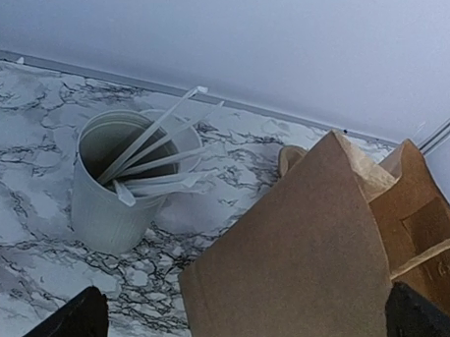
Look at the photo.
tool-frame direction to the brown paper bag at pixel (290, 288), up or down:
down
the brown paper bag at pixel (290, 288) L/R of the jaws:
right
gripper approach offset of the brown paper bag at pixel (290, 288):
84 mm
